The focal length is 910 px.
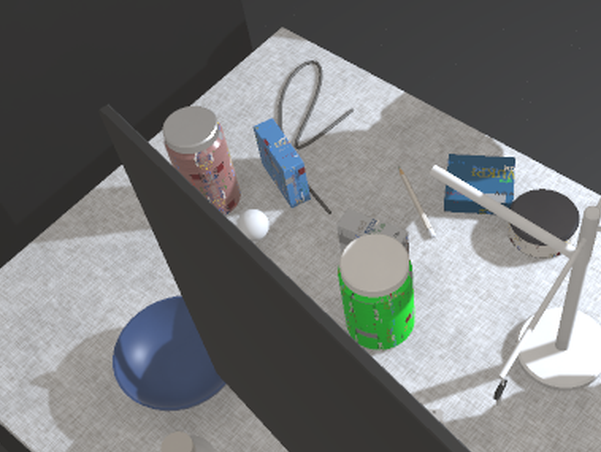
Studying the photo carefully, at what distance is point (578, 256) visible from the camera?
0.811 m

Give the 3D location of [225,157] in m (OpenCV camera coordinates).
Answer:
(-0.089, -0.082, 1.116)

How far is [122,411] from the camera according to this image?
3.399 feet

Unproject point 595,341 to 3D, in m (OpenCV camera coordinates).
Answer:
(0.329, 0.129, 0.993)

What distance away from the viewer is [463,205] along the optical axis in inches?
44.26

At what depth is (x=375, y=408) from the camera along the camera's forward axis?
503 mm

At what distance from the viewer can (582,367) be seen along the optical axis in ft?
3.207

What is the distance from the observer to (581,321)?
3.316 feet

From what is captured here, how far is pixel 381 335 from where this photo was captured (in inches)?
39.55

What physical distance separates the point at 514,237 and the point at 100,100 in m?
0.611

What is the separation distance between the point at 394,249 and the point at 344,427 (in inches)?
15.34

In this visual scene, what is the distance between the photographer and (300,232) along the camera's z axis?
1152mm

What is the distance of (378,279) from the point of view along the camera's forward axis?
3.093 feet

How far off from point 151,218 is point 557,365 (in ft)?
1.694

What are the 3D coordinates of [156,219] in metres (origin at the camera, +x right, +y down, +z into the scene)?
(-0.105, -0.004, 0.677)
